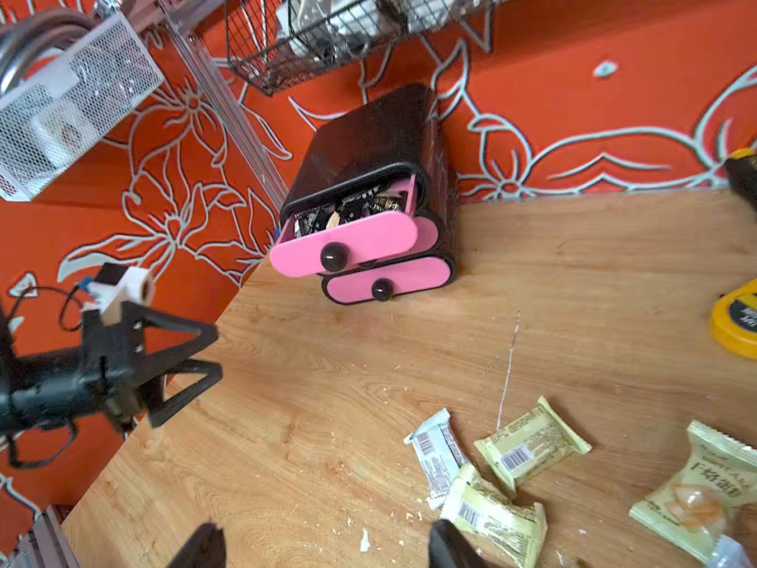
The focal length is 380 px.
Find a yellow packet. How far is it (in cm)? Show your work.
Pixel: (729, 474)
Opposite edges: (679, 546), (749, 446)
Apparent size = √((749 - 679)² + (546 - 446)²) = 122 px
Physical size ≈ 7.9 cm
Distance from the camera = focal length · physical size / apparent size = 380 · 7.9 / 122 = 24.6 cm
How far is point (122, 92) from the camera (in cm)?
51.4
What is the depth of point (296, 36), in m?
0.388
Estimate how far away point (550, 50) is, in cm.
43.2
